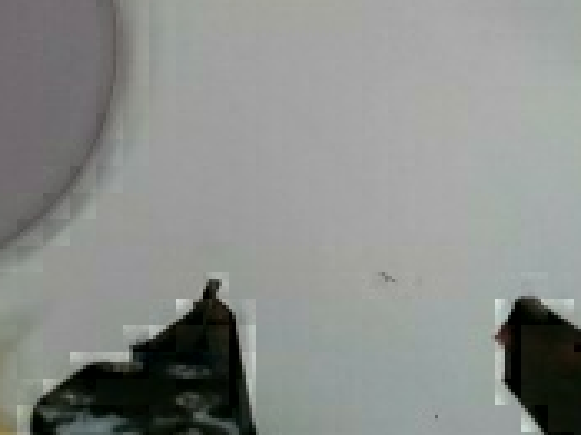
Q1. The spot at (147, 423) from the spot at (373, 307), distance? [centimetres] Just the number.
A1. 44.1

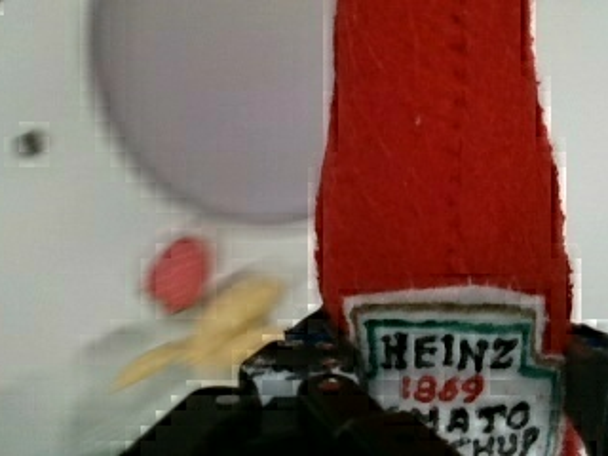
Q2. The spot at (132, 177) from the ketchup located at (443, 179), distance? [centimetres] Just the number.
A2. 36.4

